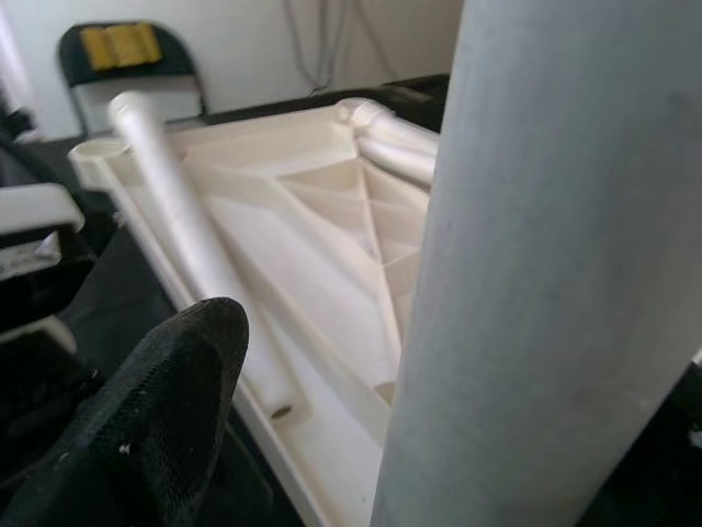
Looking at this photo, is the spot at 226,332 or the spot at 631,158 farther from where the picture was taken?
The spot at 226,332.
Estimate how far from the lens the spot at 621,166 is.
4.2 centimetres.
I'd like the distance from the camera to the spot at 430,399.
6.1 centimetres.
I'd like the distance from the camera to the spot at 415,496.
6.9 centimetres.
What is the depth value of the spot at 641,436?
5.9 centimetres.
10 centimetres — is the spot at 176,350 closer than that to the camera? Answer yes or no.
Yes.
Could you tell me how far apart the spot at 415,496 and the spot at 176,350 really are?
4.4 centimetres.
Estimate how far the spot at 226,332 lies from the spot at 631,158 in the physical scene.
7.0 centimetres.
